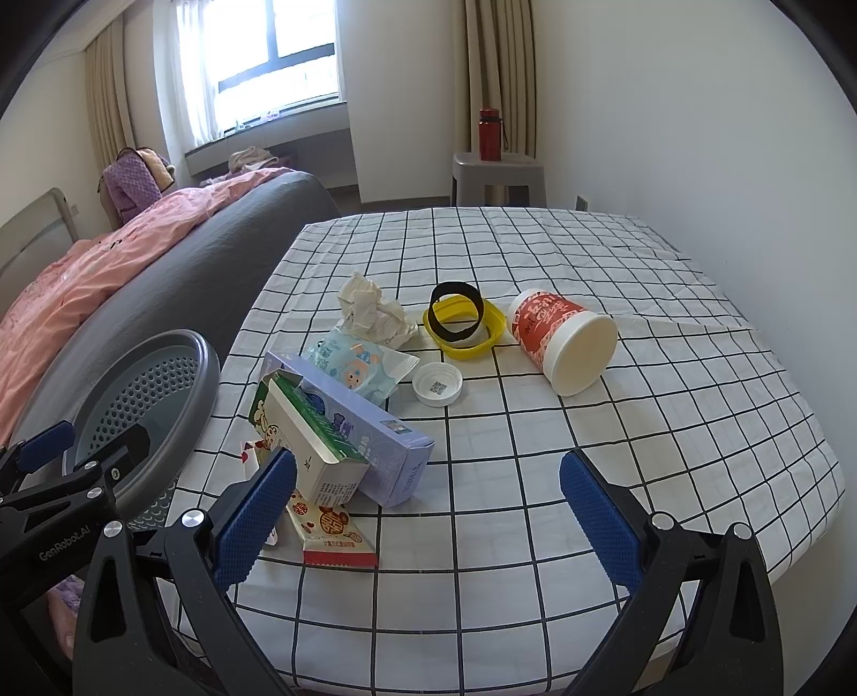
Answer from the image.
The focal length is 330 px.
Query: To help someone find the paper cup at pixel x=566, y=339, should I tell them to look left of the wet-wipe pack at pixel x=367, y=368 in the image?
A. no
B. yes
Result: A. no
Query: If the paper cup tows the wet-wipe pack behind it, which way is the pair heading in the image, left or right?
A. left
B. right
Result: B. right
